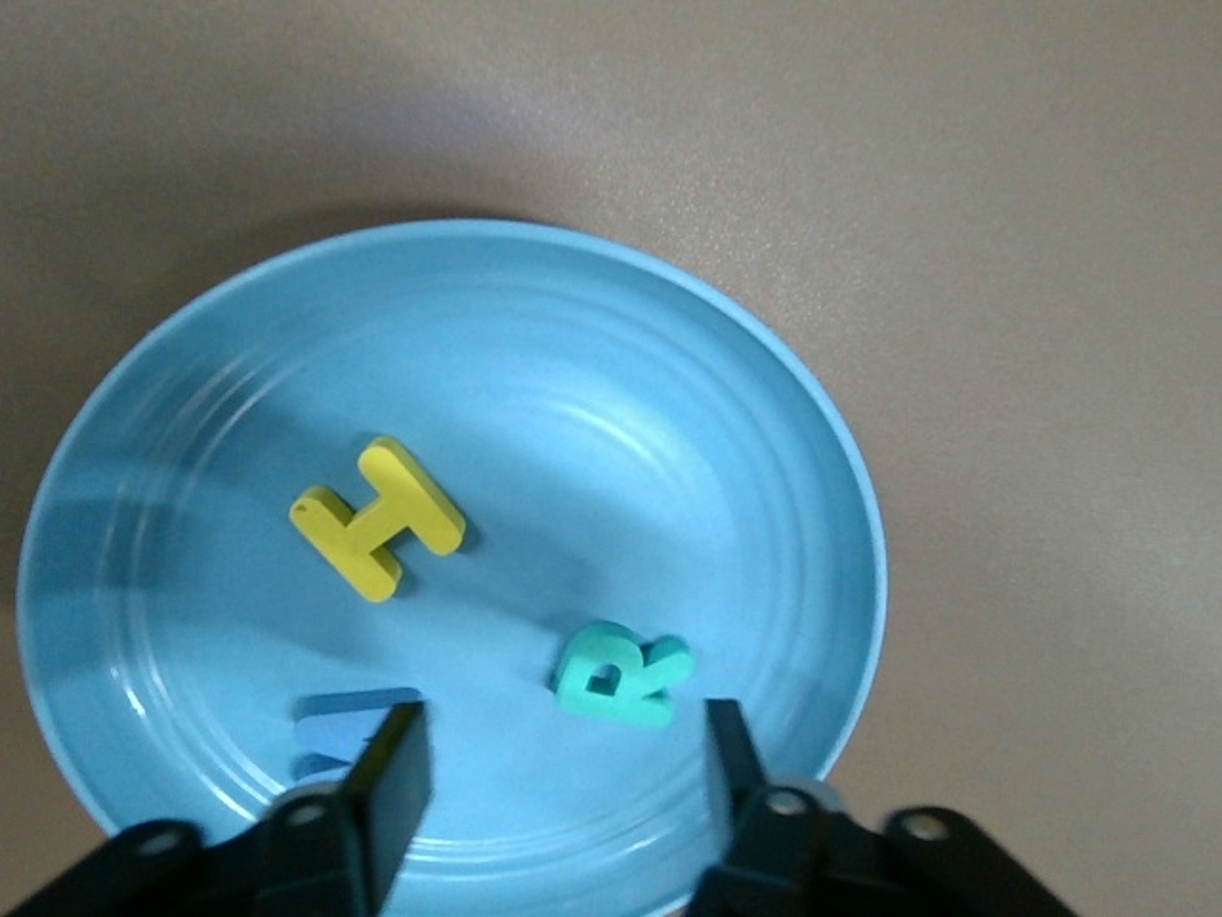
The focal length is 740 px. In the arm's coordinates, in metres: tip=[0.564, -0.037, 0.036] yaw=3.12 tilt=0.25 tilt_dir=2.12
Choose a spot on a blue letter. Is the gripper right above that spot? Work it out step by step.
Blue letter: at (344, 723)
Where the gripper would land: (555, 646)
Error right in the picture ≈ -0.056 m
Error up in the picture ≈ -0.015 m
Picture right, in the arm's axes = (cos(yaw), sin(yaw)) = (cos(3.12), sin(3.12)) = (-1.000, 0.022)
Picture up, in the arm's axes = (-sin(yaw), cos(yaw)) = (-0.022, -1.000)
Move = error right * picture right + error up * picture up = -0.056 * (-1.000, 0.022) + (-0.015) * (-0.022, -1.000) = (0.056, 0.014) m
New position = tip + move = (0.564, -0.037) + (0.056, 0.014) = (0.620, -0.023) m
Length of the move = sqrt(0.056^2 + 0.014^2) = 0.058 m
Lined up (within 0.02 m)? 0.058 >= 0.02, so no
